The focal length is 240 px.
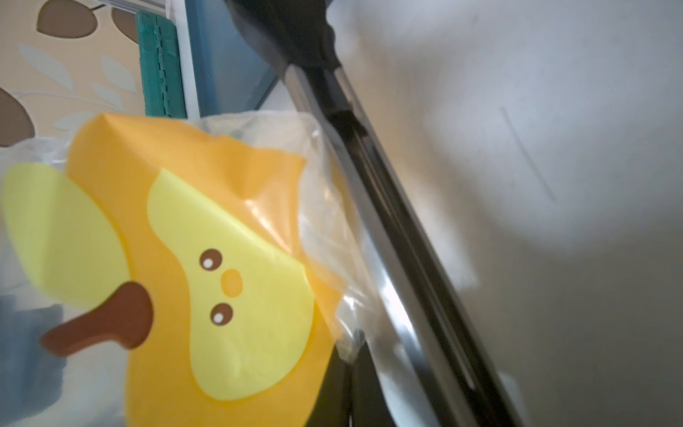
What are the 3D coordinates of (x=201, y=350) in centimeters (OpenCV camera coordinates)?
(-6.5, 5.9, 10.6)

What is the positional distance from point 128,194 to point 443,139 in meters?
0.127

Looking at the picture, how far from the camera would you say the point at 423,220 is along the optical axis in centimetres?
7.3

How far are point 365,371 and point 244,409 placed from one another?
6.4 cm

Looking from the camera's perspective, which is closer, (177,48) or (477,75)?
(477,75)

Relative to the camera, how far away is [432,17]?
63 millimetres

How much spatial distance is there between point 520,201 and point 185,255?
0.126m

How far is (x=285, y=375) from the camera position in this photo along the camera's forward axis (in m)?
0.101

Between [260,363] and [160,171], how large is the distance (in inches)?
3.44

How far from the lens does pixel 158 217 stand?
0.106 metres

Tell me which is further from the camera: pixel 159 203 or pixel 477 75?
pixel 159 203

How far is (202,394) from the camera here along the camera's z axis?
103 millimetres

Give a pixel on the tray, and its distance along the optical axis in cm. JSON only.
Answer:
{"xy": [228, 74], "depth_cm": 18.4}

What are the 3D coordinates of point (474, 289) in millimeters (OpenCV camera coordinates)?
(34, 20, 64)

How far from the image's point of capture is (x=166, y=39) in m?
0.421

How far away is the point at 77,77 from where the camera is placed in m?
0.506

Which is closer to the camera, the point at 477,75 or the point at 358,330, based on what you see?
the point at 477,75

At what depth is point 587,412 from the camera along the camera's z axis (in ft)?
0.161
